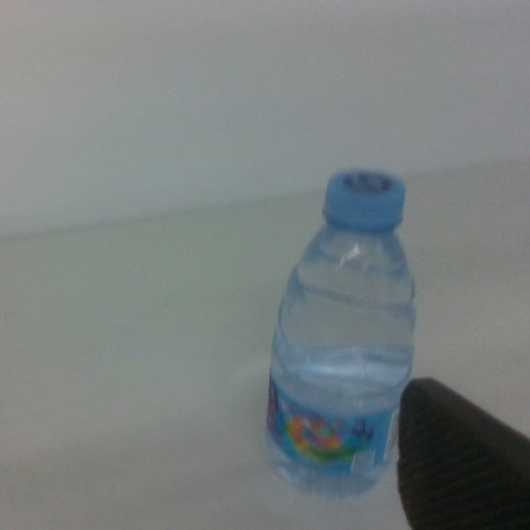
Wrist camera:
With y pointing up, when moving the mouse from the blue cap seen at (364, 200) to the bottle seen at (342, 351), is the vertical offset negative or positive? Answer: negative
From the wrist camera's view, on which side of the gripper, left or right, could another object sit while sharing the blue cap seen at (364, 200)'s side? Answer: right
